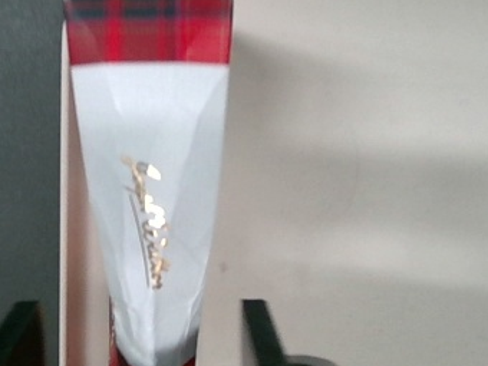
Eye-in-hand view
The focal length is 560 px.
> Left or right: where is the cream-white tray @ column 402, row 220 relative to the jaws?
right
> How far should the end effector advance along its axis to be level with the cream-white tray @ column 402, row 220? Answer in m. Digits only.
0.075
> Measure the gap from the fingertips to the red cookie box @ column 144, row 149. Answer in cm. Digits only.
5.4
